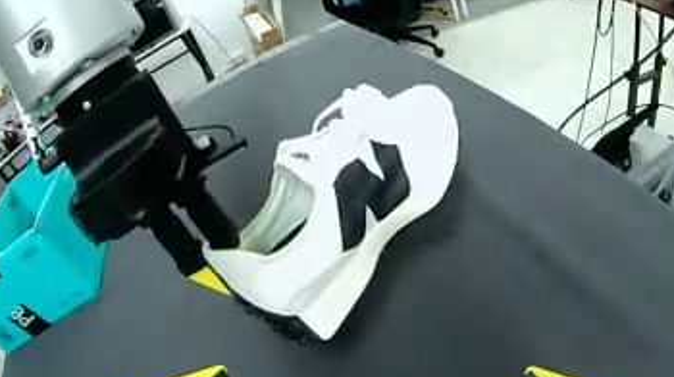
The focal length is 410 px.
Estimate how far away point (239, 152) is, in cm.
68.0
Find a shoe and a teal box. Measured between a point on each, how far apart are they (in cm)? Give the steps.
Shoe: at (370, 172), depth ≈ 33.7 cm
Teal box: at (31, 270), depth ≈ 43.9 cm
Difference across the image ≈ 52.2 cm
Depth difference = 43.9 − 33.7 = 10.2 cm
Distance = √(difference across the image² + depth difference²) = √(52.2² + 10.2²) = 53.2 cm
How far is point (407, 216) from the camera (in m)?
0.364
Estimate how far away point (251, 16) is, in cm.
275.1
